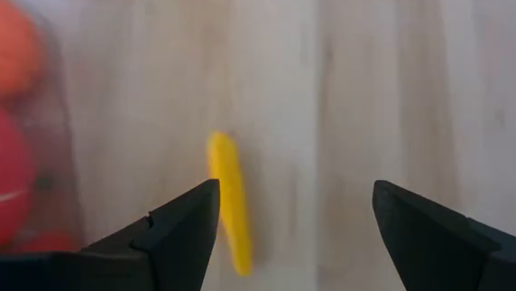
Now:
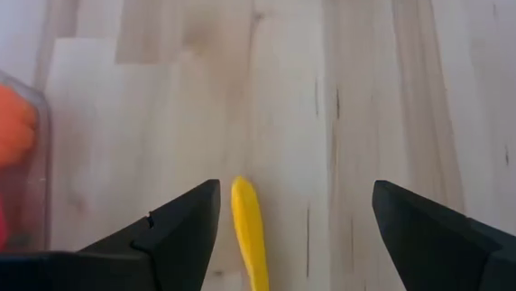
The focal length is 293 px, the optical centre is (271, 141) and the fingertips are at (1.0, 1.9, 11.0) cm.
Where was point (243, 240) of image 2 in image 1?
[223, 204]
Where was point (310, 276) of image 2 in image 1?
[294, 242]
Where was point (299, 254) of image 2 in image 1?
[282, 219]
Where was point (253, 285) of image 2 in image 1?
[233, 249]
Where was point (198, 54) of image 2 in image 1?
out of view
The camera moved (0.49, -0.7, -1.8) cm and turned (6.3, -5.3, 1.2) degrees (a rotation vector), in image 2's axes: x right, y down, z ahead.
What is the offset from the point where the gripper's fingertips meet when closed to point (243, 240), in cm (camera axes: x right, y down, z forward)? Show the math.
Same point in image 1: (223, 204)
Lens distortion: small
With the camera's turn undone = (223, 204) rotated by (-6.3, 5.3, -1.2) degrees = (251, 239)
Parallax in x = 251 - 243 = 8 px, too small to triangulate
Depth ≈ 15.0 cm
Right of the camera = (x - centre x) × depth / focal length = (243 - 271) × 15.0 / 293 = -1.4 cm
Down from the camera = (y - centre y) × depth / focal length = (240 - 141) × 15.0 / 293 = 5.1 cm
Offset = (right, down, depth) - fingertips = (-1.4, 5.1, 15.0) - (1.0, 1.9, 11.0) = (-2.4, 3.2, 4.0) cm
Between the fingers? no
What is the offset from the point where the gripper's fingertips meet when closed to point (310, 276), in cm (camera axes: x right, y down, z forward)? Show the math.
Same point in image 1: (294, 242)
Lens distortion: small
With the camera's turn undone = (294, 242) rotated by (-6.3, 5.3, -1.2) degrees = (326, 280)
Parallax in x = 326 - 310 = 16 px
Pixels from centre = 326 - 271 = 55 px
Depth = (focal length × move right - pixels from centre × move ahead) / parallax = (293 × 0.49 - 55 × (-1.8)) / 16 = (143.57 - (-99)) / 16 = 242.57 / 16 = 15.2 cm
Right of the camera = (x - centre x) × depth / focal length = (310 - 271) × 15.2 / 293 = 2.0 cm
Down from the camera = (y - centre y) × depth / focal length = (276 - 141) × 15.2 / 293 = 7.0 cm
Offset = (right, down, depth) - fingertips = (2.0, 7.0, 15.2) - (1.0, 1.9, 11.0) = (1.0, 5.1, 4.2) cm
Between the fingers? no
